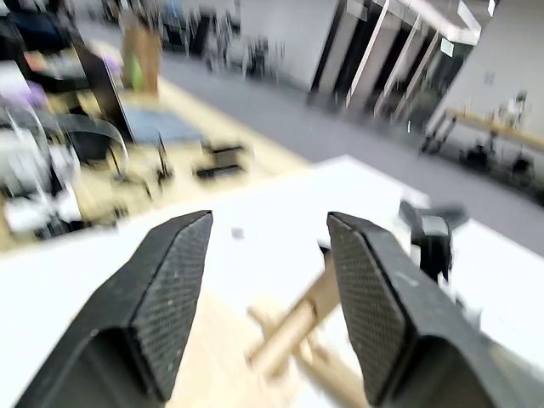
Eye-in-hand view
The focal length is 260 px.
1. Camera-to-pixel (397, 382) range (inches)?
2.2 inches
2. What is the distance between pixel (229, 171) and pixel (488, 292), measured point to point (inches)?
25.9 inches
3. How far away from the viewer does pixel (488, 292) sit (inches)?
21.7 inches
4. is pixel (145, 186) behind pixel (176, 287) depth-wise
Yes
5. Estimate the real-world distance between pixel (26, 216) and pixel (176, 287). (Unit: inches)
18.7 inches
